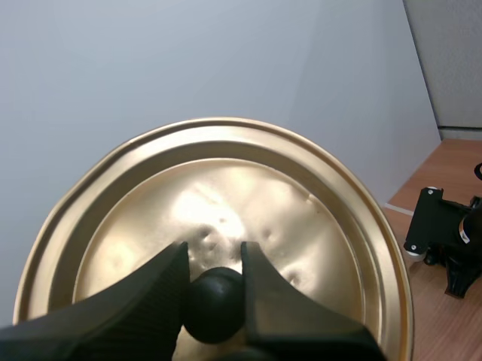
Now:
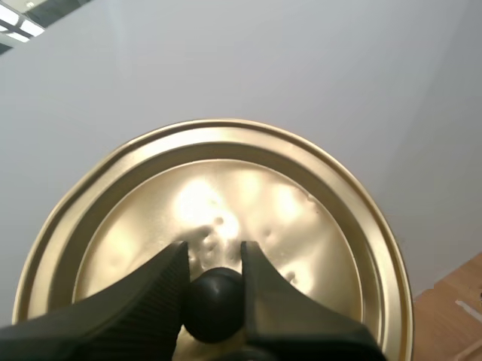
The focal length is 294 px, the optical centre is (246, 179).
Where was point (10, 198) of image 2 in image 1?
out of view
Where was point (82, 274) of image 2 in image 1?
moved
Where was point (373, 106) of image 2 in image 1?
[251, 61]
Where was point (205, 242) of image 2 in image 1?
moved
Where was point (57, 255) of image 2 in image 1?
moved
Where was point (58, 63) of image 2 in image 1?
out of view
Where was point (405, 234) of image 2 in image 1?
hidden
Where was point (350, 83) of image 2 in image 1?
[222, 34]
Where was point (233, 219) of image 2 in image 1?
moved
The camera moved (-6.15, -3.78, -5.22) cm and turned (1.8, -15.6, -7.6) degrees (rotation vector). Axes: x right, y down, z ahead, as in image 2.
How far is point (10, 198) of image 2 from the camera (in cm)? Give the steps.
Same point in image 1: out of view, so can't triangulate
Depth ≈ 40.4 cm
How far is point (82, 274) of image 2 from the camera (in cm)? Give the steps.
Same point in image 1: it moved, so can't triangulate
Depth ≈ 14.4 cm
